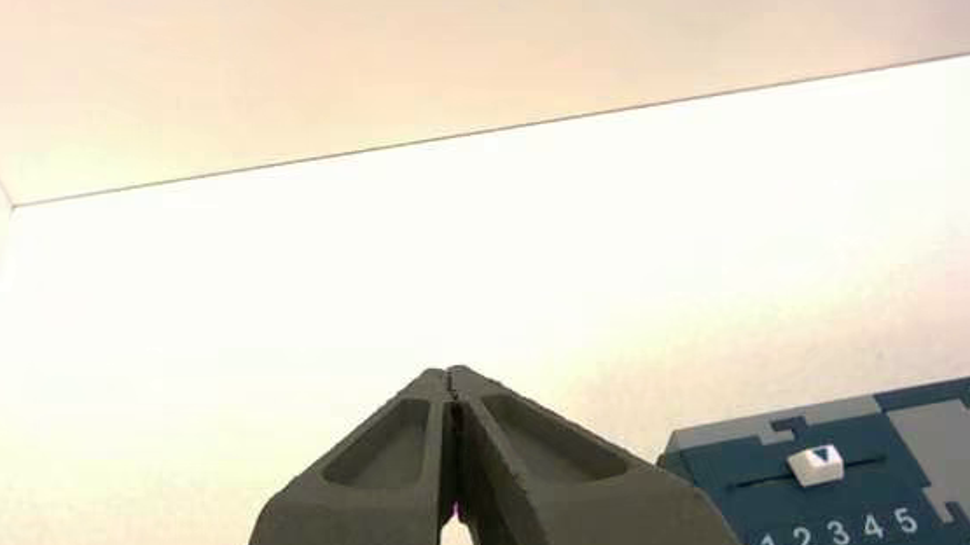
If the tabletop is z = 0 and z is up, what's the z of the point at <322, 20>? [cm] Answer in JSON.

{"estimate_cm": 12.3}

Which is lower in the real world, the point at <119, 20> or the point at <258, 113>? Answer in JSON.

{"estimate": "point at <258, 113>"}

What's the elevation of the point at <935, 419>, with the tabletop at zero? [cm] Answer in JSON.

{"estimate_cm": 8.7}

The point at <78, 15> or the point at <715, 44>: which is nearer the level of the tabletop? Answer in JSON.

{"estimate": "point at <715, 44>"}

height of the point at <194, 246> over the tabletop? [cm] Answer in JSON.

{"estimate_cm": 0.0}

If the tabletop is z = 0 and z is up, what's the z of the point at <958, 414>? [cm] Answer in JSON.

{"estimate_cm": 8.7}

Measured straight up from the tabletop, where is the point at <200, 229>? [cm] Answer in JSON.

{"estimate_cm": 0.0}

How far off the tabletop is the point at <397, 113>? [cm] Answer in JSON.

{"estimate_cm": 3.2}

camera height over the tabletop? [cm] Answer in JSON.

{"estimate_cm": 41.7}

